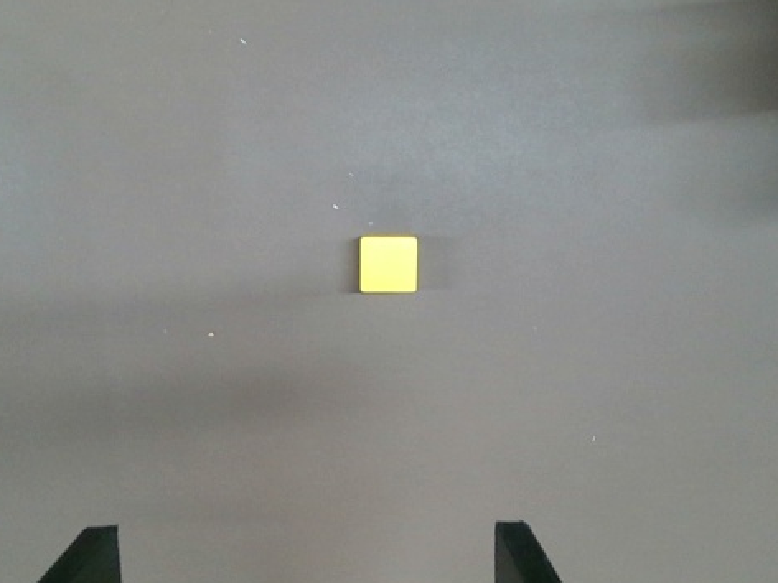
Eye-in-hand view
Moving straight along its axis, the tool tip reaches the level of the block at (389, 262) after 0.40m.
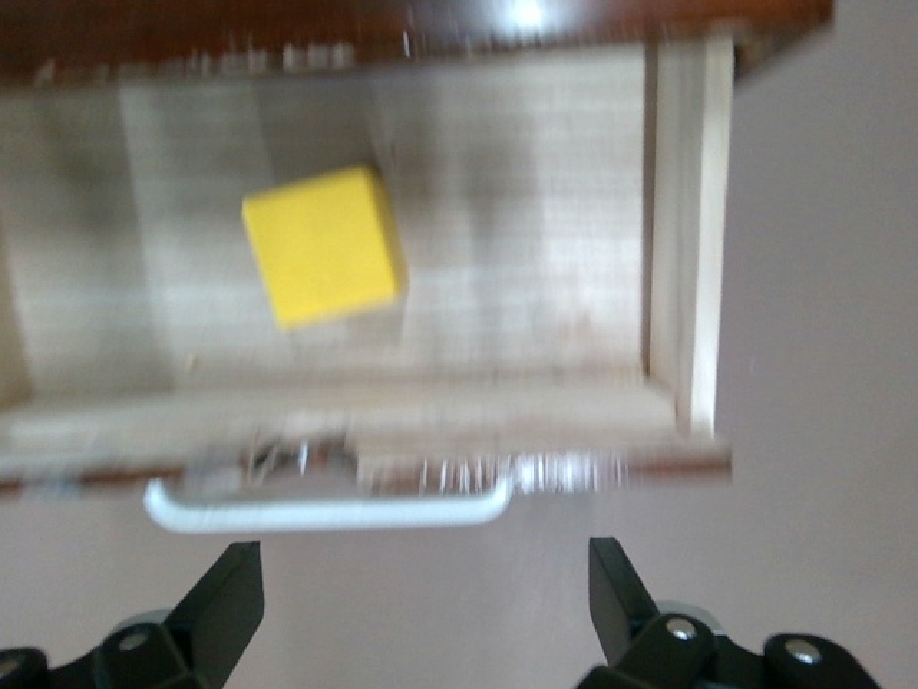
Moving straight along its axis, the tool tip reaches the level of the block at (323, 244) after 0.06m.
